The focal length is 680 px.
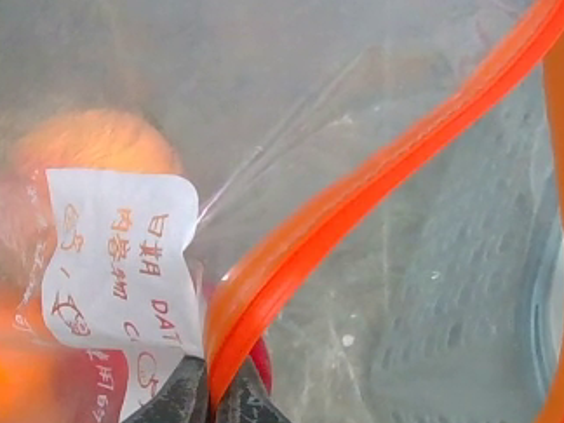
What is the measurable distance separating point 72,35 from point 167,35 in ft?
0.171

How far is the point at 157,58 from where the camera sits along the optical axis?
38.5 cm

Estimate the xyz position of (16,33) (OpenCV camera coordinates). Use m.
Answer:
(-0.141, -0.094, 0.365)

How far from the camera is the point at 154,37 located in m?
0.388

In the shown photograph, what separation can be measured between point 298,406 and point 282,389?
0.044ft

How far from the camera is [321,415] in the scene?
14.88 inches

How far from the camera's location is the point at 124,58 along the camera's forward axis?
0.379 metres

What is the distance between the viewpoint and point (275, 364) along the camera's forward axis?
0.376m

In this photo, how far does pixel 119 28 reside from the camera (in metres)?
0.385

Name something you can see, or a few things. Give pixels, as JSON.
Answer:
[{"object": "clear zip-top bag", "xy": [268, 63]}]

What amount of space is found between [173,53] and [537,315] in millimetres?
243

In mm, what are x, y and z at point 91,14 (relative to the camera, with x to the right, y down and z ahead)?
(-106, -108, 382)

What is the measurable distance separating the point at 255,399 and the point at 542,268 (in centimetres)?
17.1

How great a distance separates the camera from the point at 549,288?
0.245 m

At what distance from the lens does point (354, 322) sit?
15.93 inches
